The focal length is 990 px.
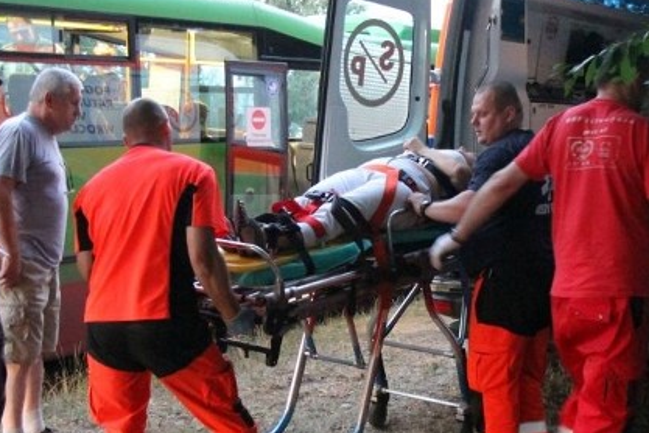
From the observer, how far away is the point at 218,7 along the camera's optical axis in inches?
315

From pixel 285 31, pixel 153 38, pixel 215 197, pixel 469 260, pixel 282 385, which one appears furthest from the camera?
pixel 285 31

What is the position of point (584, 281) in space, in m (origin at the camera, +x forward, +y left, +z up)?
(3.51, -0.92, -0.23)

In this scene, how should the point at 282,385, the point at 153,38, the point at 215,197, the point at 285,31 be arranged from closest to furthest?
the point at 215,197 < the point at 282,385 < the point at 153,38 < the point at 285,31

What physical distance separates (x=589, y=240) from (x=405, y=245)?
3.55ft

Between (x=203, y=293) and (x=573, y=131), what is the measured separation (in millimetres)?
1483

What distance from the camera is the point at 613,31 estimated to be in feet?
23.1

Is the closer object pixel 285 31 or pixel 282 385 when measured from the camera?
pixel 282 385

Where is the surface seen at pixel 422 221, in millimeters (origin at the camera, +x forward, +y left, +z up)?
(4483, -444, -25)

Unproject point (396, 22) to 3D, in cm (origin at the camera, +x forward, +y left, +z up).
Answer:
(573, -41, 112)

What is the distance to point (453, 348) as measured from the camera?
4594mm

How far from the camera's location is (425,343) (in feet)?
23.7

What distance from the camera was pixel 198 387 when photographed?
11.4 feet

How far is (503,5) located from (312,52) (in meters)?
3.46

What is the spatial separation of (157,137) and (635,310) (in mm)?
1799

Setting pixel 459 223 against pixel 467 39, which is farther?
pixel 467 39

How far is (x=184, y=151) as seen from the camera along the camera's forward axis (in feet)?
25.0

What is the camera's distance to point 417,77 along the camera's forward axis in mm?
5801

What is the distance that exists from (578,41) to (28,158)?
4017 millimetres

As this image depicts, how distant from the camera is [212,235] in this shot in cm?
332

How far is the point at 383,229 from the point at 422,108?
1.66m

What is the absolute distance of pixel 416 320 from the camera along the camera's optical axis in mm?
8372

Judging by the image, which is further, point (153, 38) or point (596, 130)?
point (153, 38)
